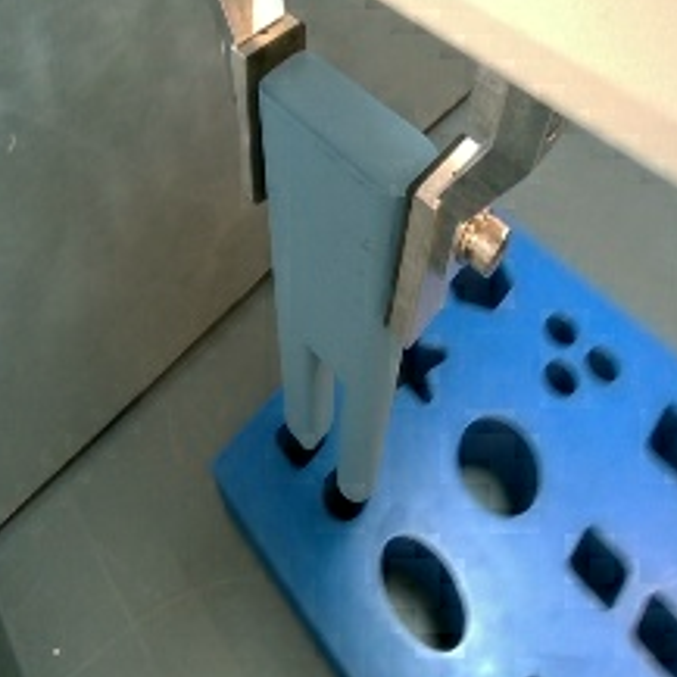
[request] Estimate how far the blue board at (x=556, y=575) lies from the surface at (x=207, y=263) in the physical scene. In cm, please. Answer in JSON.
[reply] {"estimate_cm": 25.7}
[request] Is the blue board at (x=556, y=575) at less than 13 centimeters from the camera? Answer in JSON.
[reply] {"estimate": false}
[request] Find the depth of the surface at (x=79, y=650). In cm, please. Answer in JSON.
[reply] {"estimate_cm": 25.9}
[request] Depth reading at the surface at (x=7, y=553)? In cm, please. Answer in JSON.
[reply] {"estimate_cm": 28.0}
